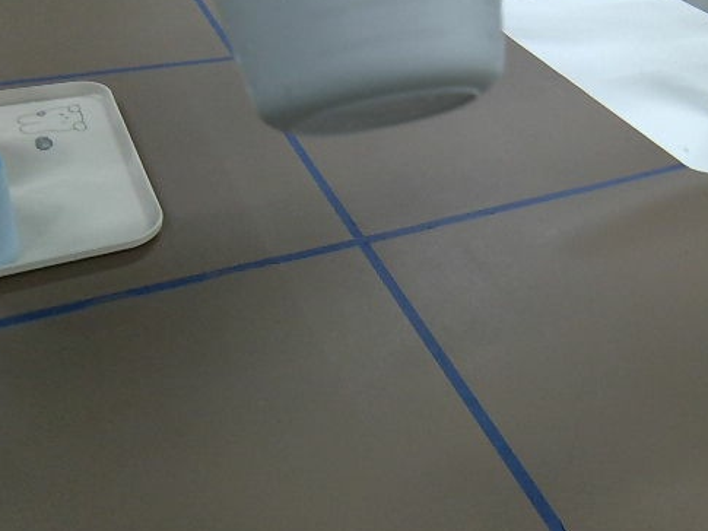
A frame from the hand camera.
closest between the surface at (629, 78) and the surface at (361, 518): the surface at (361, 518)
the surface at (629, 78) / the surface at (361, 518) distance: 39.8 in
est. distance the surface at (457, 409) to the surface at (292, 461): 4.8 in
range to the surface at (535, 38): 50.0 in
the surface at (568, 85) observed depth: 34.8 in
